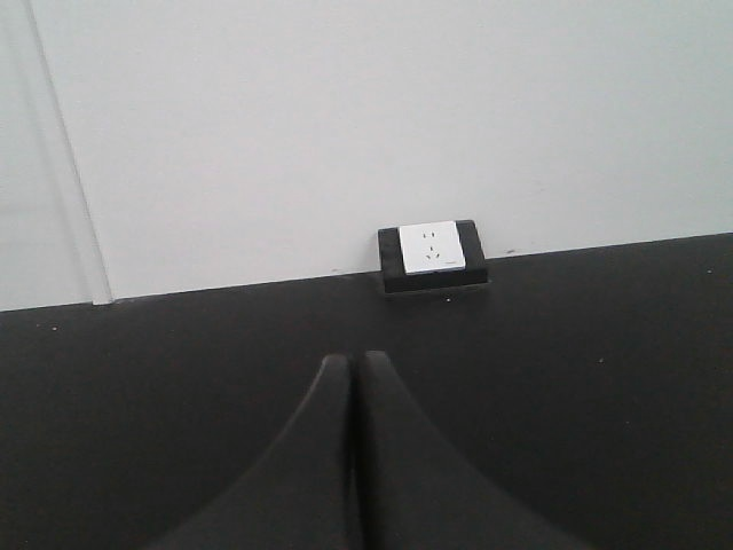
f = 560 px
If I'm looking through this camera, how far away is point (493,67)? (Unit: m) Leave out the unit. Answer: 0.766
Length of the straight line joining point (157,400) and point (493,67)? (Unit: m) Leave out the unit. Answer: 0.594
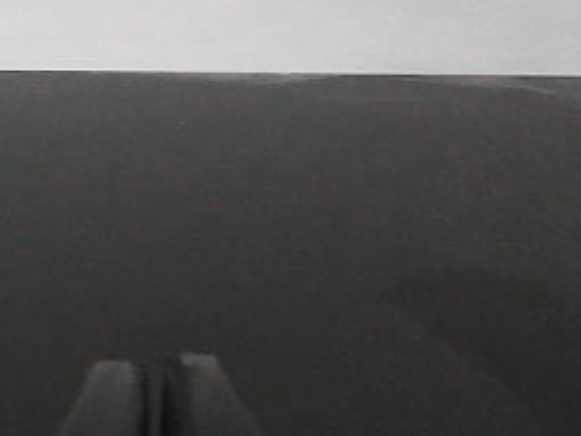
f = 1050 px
If I'm looking through this camera, how far away is point (41,88)? (Unit: m) Leave out the unit. Answer: 0.800
Length of the straight line joining point (144,400) and point (550,20)? (Unit: m) Leave out the unit. Answer: 0.847
